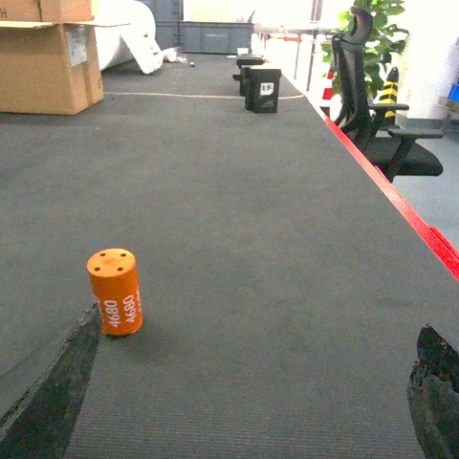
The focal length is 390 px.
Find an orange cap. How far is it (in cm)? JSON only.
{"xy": [116, 292], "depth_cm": 35.1}
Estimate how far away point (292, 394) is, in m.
0.334
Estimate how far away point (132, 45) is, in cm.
179.6
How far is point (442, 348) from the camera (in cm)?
8.7
